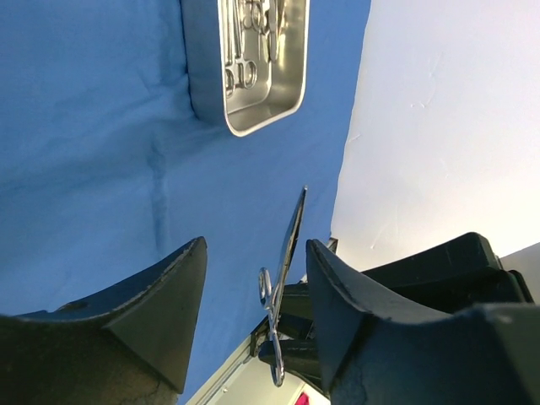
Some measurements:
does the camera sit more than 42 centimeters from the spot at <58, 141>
no

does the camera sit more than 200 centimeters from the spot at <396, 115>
no

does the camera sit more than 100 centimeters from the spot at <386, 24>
no

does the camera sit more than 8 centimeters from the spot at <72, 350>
no

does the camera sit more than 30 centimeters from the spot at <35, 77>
no

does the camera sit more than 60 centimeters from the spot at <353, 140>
yes

